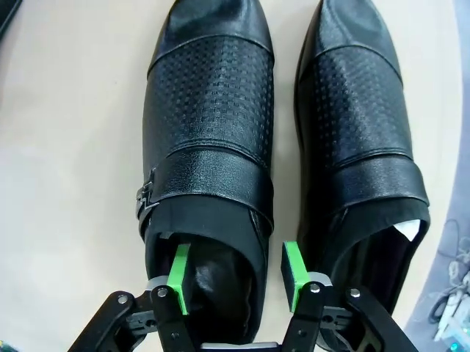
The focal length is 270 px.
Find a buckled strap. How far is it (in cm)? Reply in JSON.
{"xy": [213, 172], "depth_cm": 11.9}
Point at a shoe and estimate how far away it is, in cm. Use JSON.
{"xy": [206, 192], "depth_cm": 11.4}
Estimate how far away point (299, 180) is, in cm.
20.8
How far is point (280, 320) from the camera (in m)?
0.240
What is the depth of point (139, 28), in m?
0.177
